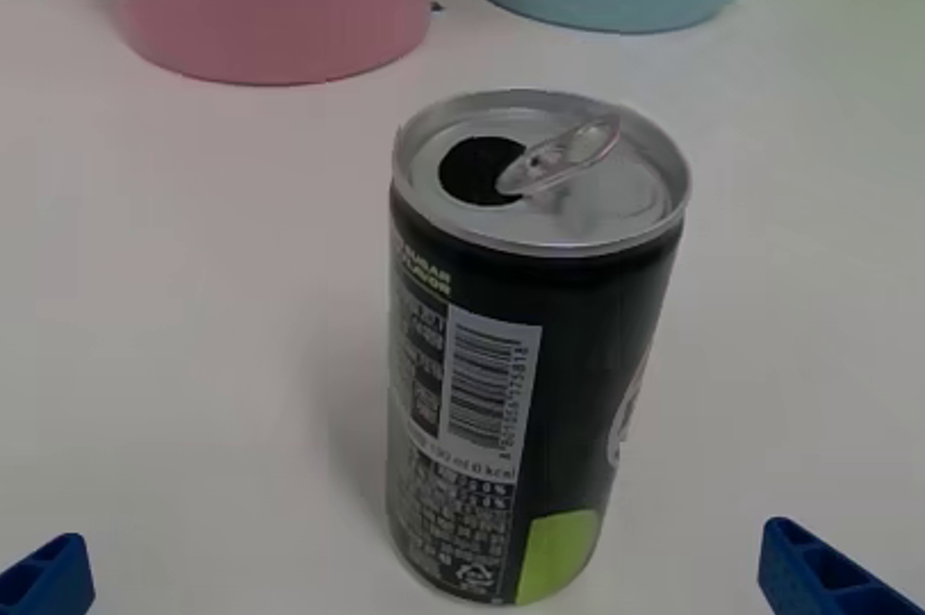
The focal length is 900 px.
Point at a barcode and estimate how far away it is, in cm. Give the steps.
Pixel: (484, 379)
Edge pixels: (450, 385), (518, 392)
Apparent span = √((518 - 450)² + (392 - 385)²) = 68 px
True span ≈ 1.3 cm
Depth = focal length × true span / apparent span = 900 × 1.3 / 68 = 17.2 cm
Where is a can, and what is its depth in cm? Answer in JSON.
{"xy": [529, 274], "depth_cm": 14.1}
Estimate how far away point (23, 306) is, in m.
0.277
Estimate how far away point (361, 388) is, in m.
0.254
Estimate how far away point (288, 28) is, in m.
0.378
